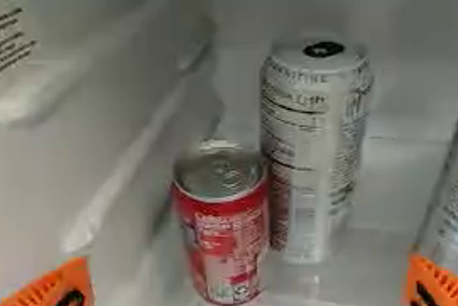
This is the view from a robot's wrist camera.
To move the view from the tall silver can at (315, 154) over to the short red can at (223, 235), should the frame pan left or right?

left

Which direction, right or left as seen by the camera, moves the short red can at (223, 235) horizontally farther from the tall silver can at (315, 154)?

left

